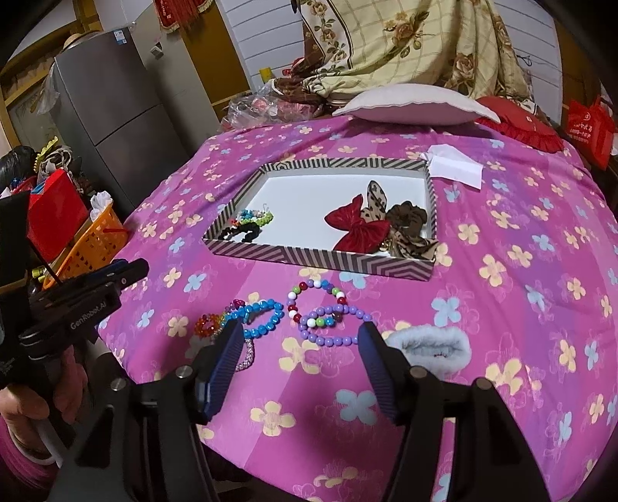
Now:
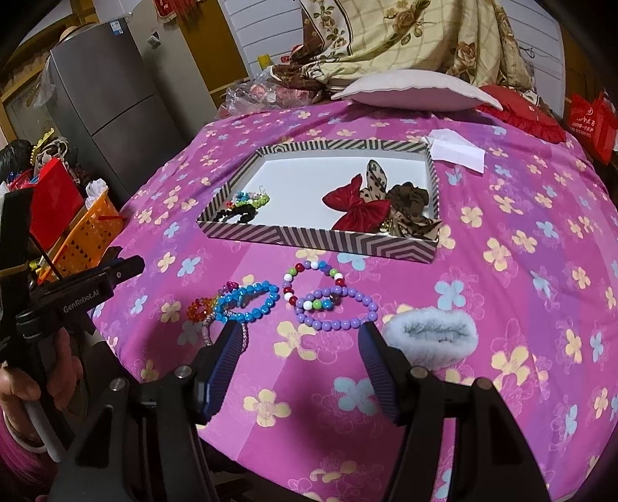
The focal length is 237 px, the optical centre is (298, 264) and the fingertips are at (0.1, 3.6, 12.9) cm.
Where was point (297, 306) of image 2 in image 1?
[301, 323]
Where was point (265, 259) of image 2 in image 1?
[270, 277]
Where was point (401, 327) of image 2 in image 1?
[398, 343]
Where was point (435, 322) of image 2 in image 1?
[430, 339]
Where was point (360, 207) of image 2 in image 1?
[361, 227]
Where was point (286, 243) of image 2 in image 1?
[290, 261]
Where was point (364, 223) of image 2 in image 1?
[365, 243]
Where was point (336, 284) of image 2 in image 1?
[338, 303]
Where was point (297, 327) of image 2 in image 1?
[301, 343]
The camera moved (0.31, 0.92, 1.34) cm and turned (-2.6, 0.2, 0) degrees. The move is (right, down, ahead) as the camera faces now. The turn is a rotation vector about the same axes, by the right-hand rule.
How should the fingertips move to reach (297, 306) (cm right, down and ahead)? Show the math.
Match in image 1: (301, 323)
Lens distortion: small
Without the rotation = (301, 323) rotated by (2.6, -0.2, 0) degrees = (300, 312)
Disparity in y = 312 - 306 = 6 px, too small to triangulate
Depth by eye ≈ 23.5 cm
Right of the camera = (x - centre x) * depth / focal length = (297 - 298) * 23.5 / 237 = -0.1 cm
Down from the camera = (y - centre y) * depth / focal length = (306 - 264) * 23.5 / 237 = 4.2 cm
Offset = (right, down, depth) - fingertips = (-0.1, 4.2, 23.5) - (0.1, 3.6, 12.9) = (-0.2, 0.6, 10.6) cm
If I closed now, would that point be between the fingertips? no
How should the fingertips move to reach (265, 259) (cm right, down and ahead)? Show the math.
Match in image 1: (270, 277)
Lens distortion: small
Without the rotation = (270, 277) rotated by (2.6, -0.2, 0) degrees = (269, 266)
Disparity in y = 266 - 259 = 7 px, too small to triangulate
Depth by eye ≈ 30.2 cm
Right of the camera = (x - centre x) * depth / focal length = (265 - 298) * 30.2 / 237 = -4.2 cm
Down from the camera = (y - centre y) * depth / focal length = (259 - 264) * 30.2 / 237 = -0.6 cm
Offset = (right, down, depth) - fingertips = (-4.2, -0.6, 30.2) - (0.1, 3.6, 12.9) = (-4.3, -4.2, 17.3) cm
If I closed now, would that point be between the fingertips? no
